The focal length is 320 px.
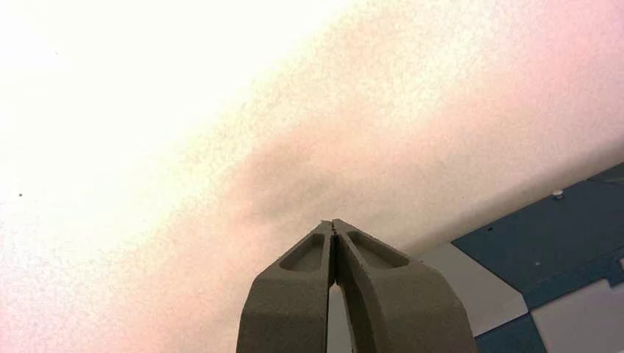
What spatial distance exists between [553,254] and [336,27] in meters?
0.18

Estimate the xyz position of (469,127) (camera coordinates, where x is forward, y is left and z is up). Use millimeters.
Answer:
(222, -110, 35)

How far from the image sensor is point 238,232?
0.747 feet

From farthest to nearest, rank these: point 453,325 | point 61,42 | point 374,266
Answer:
point 61,42 → point 374,266 → point 453,325

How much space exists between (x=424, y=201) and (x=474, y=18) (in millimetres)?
129

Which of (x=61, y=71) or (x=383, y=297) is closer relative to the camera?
(x=383, y=297)

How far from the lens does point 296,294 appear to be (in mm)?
76

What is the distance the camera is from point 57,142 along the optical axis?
21.9 cm

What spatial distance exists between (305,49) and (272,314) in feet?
0.61

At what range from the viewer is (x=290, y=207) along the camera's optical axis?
0.23 meters

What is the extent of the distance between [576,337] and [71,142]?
1.033 feet

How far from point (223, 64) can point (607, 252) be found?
0.768ft

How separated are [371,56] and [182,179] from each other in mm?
156

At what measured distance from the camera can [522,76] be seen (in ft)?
0.72

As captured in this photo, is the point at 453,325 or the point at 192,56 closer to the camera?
the point at 453,325

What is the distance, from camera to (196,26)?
212mm

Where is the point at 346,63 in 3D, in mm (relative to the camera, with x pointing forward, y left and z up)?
(216, -24, 78)

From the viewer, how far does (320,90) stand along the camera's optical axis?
0.22 m

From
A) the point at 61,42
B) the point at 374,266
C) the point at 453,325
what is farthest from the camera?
the point at 61,42

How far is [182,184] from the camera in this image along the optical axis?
8.80 inches

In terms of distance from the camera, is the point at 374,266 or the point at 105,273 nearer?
the point at 374,266

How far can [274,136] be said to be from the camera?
22.1 cm

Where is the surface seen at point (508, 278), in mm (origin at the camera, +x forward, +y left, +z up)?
(155, -97, -49)
